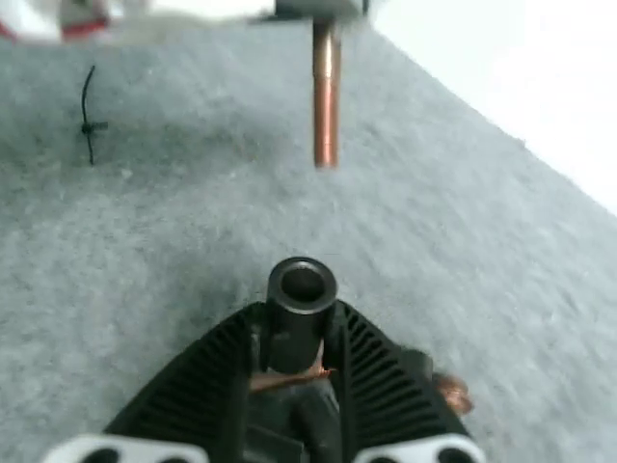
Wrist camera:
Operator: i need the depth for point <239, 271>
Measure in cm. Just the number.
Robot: 21.8
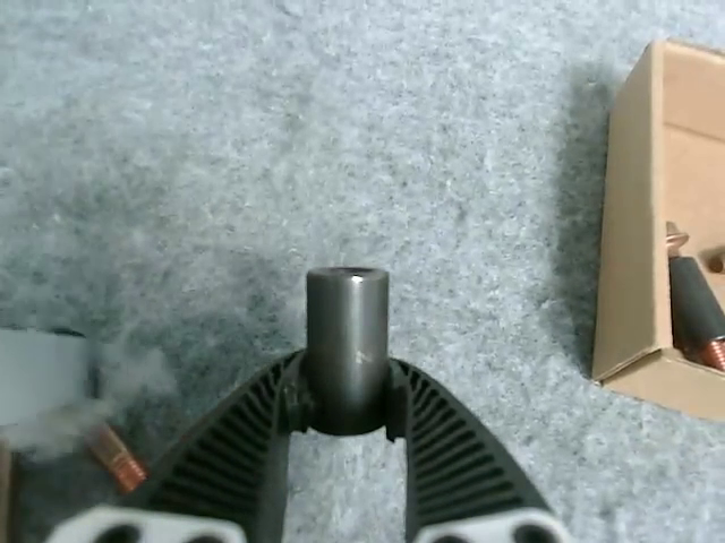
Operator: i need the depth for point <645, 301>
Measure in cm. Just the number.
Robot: 16.4
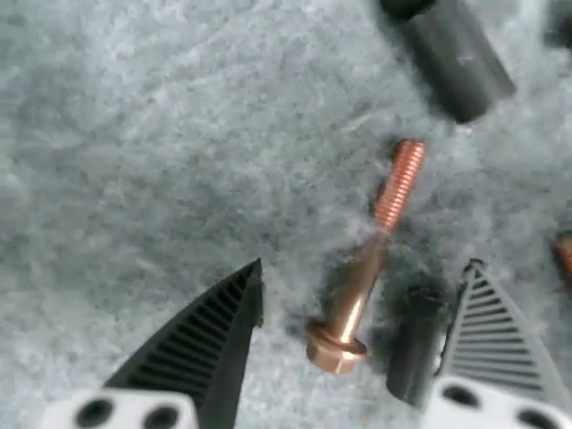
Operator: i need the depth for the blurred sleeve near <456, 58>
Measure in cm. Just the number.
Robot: 10.9
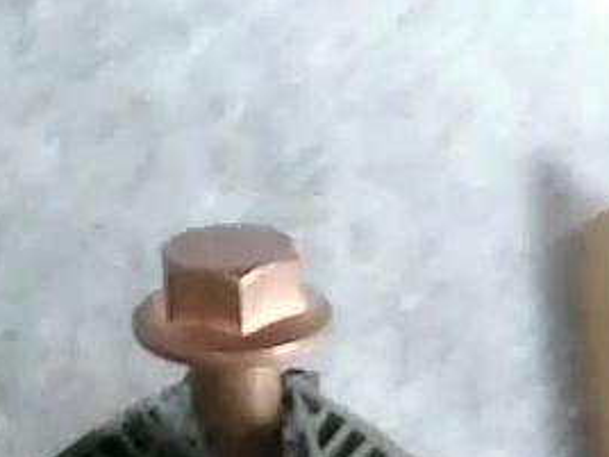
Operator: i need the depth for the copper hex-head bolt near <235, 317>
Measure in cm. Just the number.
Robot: 11.6
